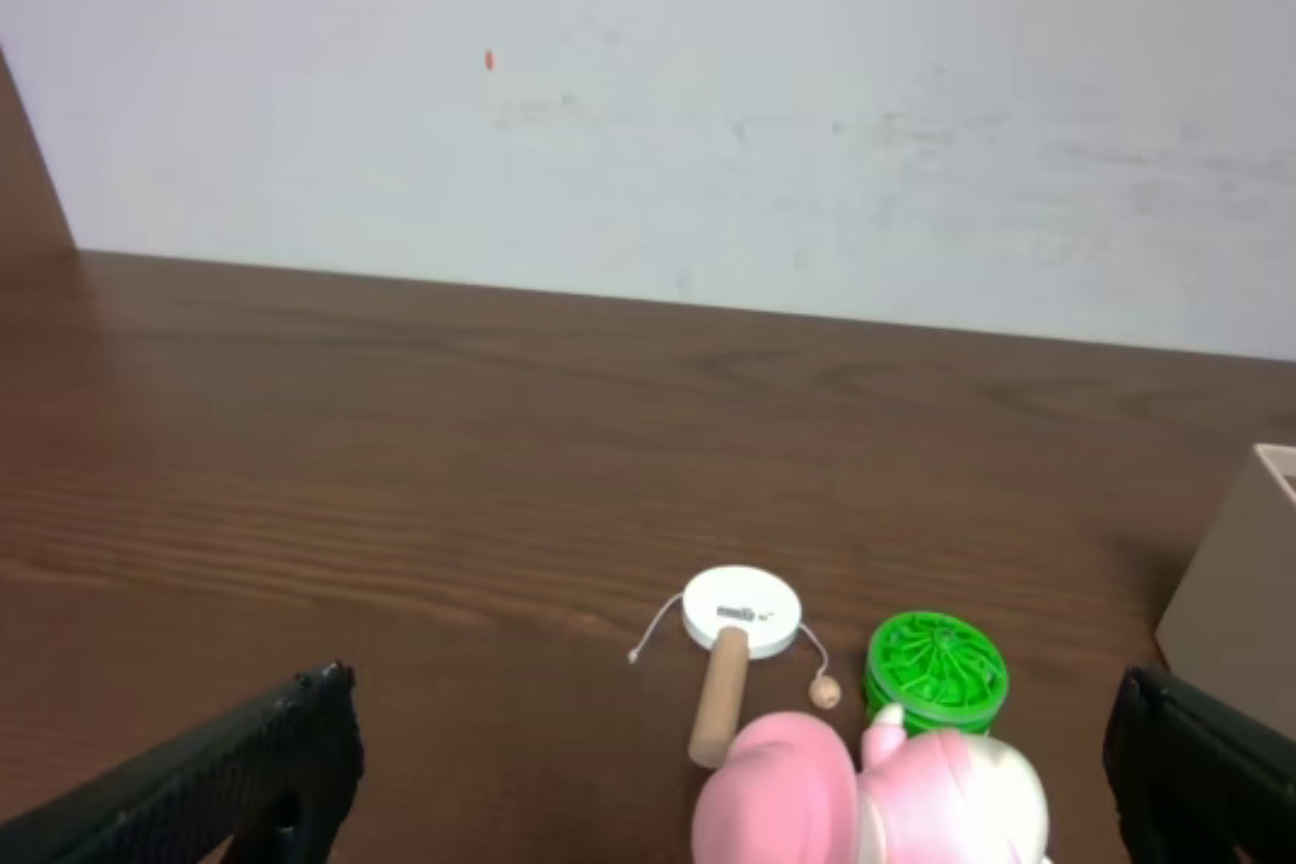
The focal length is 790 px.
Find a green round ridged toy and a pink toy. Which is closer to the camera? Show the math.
Green round ridged toy: pixel (935, 660), depth ≈ 29.2 cm
Pink toy: pixel (940, 804), depth ≈ 22.3 cm
Comparison: 22.3 < 29.2
Closer to the camera: pink toy
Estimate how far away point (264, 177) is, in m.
0.591
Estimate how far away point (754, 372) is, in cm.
53.2
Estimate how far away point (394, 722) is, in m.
0.281
